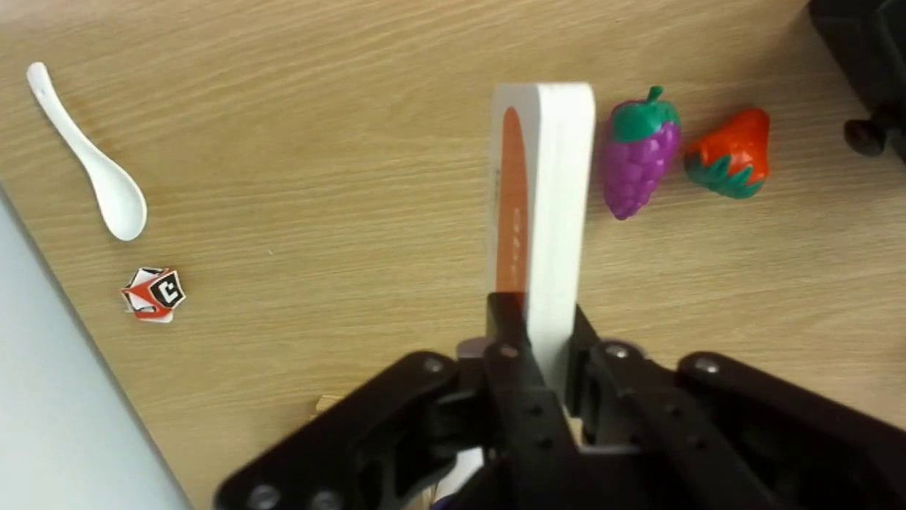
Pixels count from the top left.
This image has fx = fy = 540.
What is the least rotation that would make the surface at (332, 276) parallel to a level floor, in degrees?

0

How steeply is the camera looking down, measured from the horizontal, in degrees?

61

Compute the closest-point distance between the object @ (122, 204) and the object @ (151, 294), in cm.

2.9

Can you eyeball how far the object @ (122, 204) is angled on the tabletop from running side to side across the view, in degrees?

78

